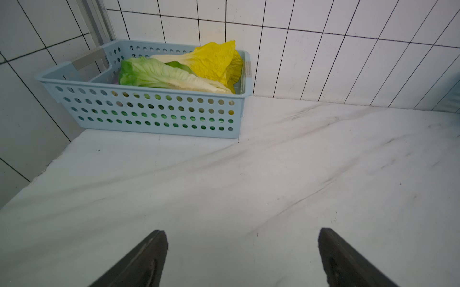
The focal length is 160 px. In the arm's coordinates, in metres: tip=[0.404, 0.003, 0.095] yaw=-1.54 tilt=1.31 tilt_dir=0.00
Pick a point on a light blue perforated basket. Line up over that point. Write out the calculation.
Light blue perforated basket: pixel (149, 117)
Where the gripper would land: (229, 273)
Gap right in the image ≈ -0.134 m
Gap up in the image ≈ 0.181 m
Image right, in the arm's axes = (cos(yaw), sin(yaw)) = (cos(-1.54), sin(-1.54)) = (0.031, -1.000)
Image up, in the arm's axes = (-sin(yaw), cos(yaw)) = (1.000, 0.031)
Move = gap right × image right + gap up × image up = -0.134 × (0.031, -1.000) + 0.181 × (1.000, 0.031) = (0.177, 0.140) m
New position = tip + move = (0.404, 0.003) + (0.177, 0.140) = (0.581, 0.143) m
Length of the move = √(0.177² + 0.140²) = 0.226 m
Lined up before the move (within 0.02 m)? 0.226 ≥ 0.02, so no
